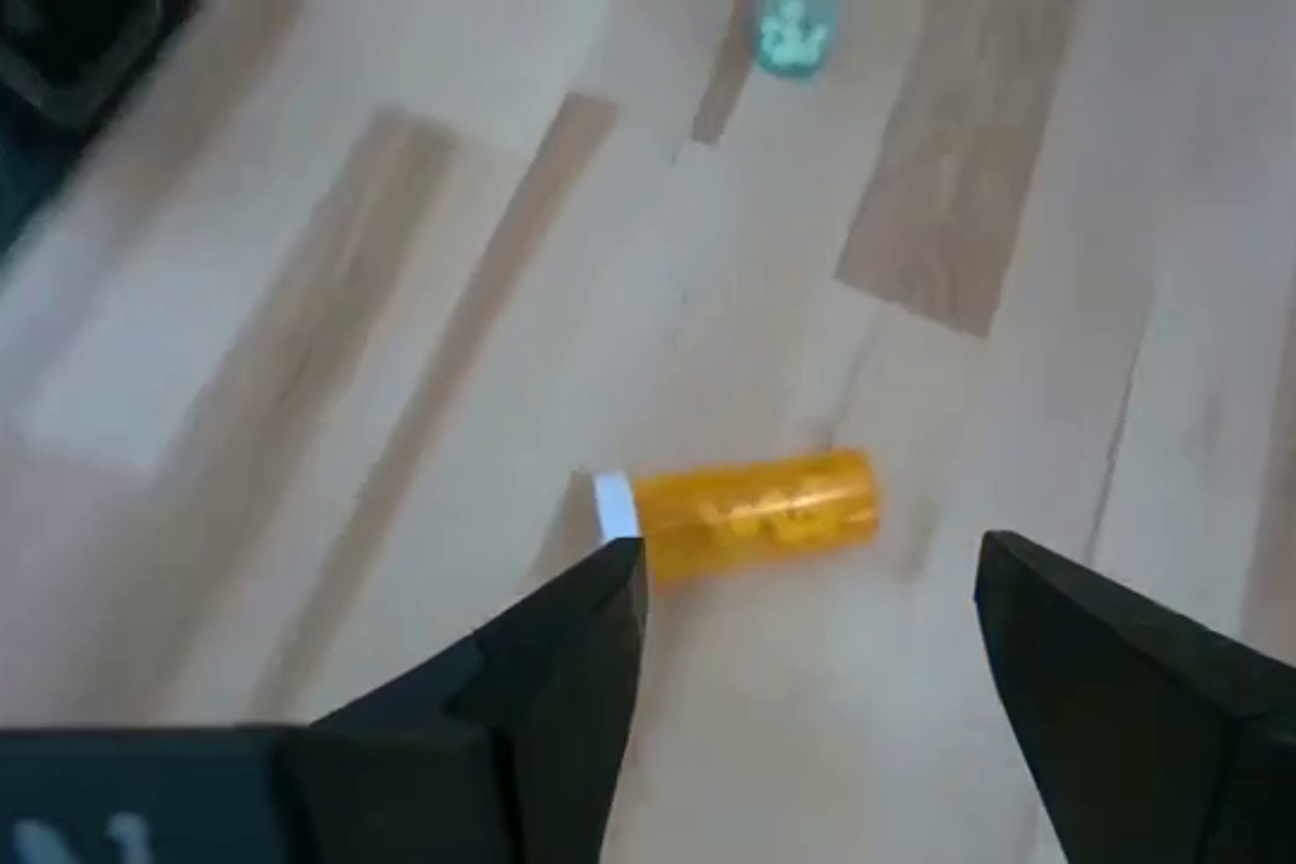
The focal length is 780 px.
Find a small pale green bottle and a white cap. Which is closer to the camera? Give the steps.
Small pale green bottle: at (776, 44), depth: about 22.3 cm
White cap: at (613, 483), depth: about 17.5 cm
Comparison: 17.5 < 22.3
Answer: white cap
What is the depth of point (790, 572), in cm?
18.9
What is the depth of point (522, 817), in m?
0.062
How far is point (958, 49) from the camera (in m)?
0.240
